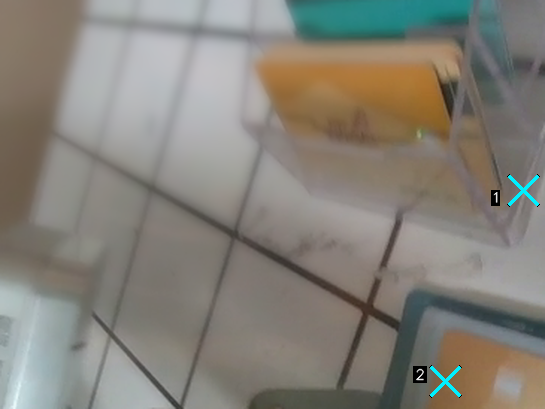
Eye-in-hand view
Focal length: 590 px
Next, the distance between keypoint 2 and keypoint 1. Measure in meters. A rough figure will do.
0.07 meters

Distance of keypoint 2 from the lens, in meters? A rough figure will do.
0.18 meters

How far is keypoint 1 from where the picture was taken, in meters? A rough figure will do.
0.18 meters

